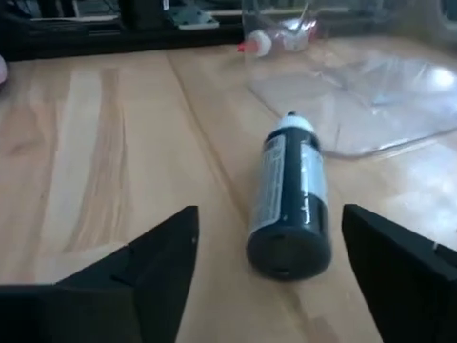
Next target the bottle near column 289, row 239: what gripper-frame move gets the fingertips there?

0.5 cm right, 1.2 cm down, 0.8 cm forward

